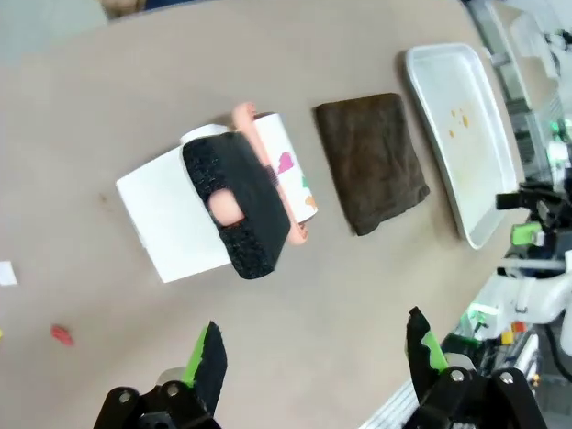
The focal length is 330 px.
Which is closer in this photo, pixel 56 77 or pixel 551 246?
pixel 56 77

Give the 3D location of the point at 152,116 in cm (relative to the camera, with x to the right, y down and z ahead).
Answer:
(-12.6, -9.3, 28.9)

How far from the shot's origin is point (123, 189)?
0.269 meters

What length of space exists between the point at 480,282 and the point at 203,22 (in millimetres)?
649

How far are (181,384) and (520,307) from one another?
0.865 metres

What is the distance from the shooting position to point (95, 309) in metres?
0.255

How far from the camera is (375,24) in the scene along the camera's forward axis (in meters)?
0.458

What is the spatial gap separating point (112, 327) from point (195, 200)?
14.2cm

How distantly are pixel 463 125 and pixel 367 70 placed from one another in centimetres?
25.9

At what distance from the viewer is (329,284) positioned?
38.4 centimetres

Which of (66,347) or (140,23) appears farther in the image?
(140,23)

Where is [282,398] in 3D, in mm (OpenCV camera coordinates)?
(-4, 213, 346)

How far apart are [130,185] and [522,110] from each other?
1931mm

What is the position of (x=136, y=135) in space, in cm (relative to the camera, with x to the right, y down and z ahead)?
(-13.8, -7.3, 28.1)

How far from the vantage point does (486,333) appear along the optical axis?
0.774 metres

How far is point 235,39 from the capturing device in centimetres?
33.6

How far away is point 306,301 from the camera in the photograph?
14.43 inches

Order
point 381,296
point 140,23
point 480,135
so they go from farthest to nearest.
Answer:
point 480,135 > point 381,296 > point 140,23

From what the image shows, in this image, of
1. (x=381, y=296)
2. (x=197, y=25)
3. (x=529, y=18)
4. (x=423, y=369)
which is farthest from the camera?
(x=529, y=18)

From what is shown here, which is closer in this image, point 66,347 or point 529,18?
point 66,347

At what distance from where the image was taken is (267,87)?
1.160 feet

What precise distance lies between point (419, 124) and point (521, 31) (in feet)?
5.840

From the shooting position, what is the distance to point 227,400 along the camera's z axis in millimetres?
312
